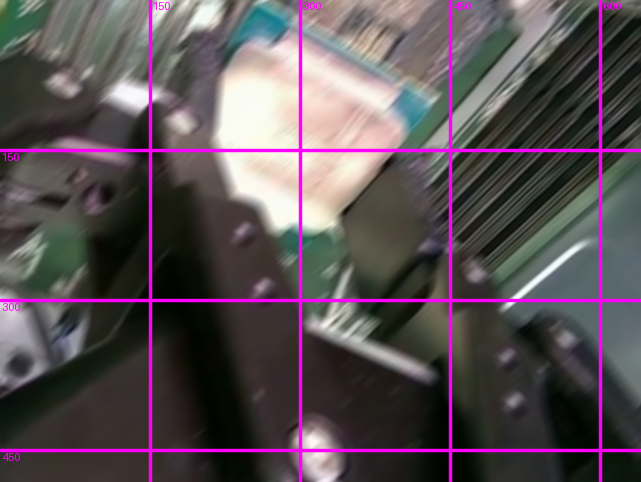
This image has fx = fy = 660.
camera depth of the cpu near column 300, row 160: 14.8 cm
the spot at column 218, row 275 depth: 7.6 cm
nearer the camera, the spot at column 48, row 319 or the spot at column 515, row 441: the spot at column 515, row 441
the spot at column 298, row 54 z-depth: 13.4 cm
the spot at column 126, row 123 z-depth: 10.9 cm
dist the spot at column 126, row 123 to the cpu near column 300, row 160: 4.9 cm
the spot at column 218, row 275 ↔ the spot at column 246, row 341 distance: 1.0 cm
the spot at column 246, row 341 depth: 7.0 cm
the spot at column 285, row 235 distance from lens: 16.8 cm
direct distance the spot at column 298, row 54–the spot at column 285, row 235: 5.1 cm
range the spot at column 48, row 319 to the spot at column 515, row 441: 19.5 cm
